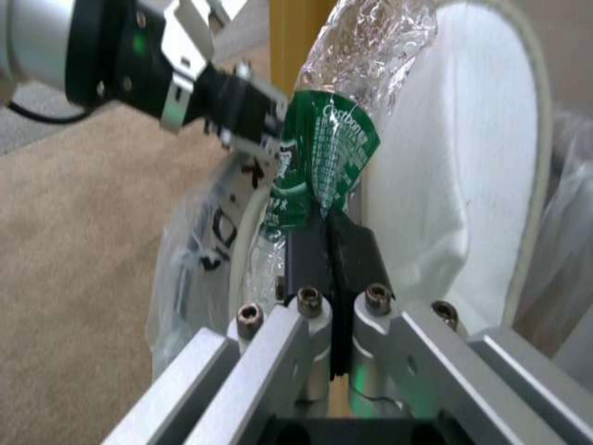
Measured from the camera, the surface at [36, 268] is 57.0 cm away.
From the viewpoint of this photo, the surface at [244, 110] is 17.3 cm away.
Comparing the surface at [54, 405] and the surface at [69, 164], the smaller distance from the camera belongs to the surface at [54, 405].
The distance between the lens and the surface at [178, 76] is 15.7 cm.
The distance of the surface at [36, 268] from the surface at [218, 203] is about 60.0 cm.
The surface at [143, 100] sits 16.0 cm from the camera.
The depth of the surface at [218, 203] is 18.3 cm.
